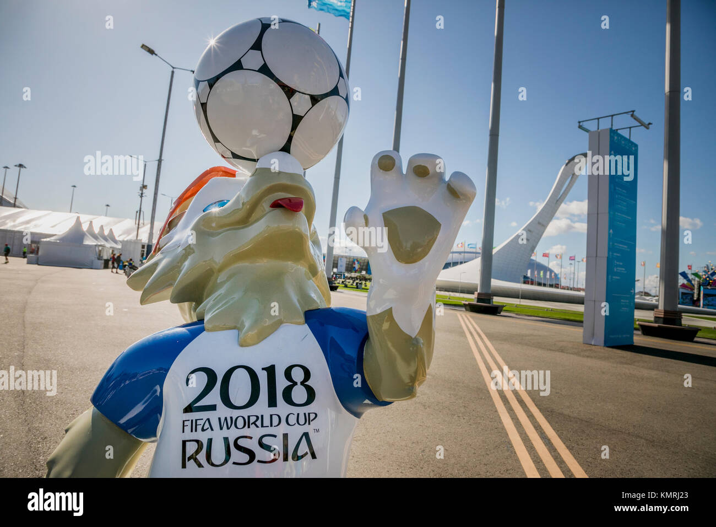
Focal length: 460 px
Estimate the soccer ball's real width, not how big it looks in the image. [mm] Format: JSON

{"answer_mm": 433}

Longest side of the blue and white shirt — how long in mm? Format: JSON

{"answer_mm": 635}

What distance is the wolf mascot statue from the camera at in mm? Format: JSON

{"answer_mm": 1058}

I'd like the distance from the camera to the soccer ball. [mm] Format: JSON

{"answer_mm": 1246}

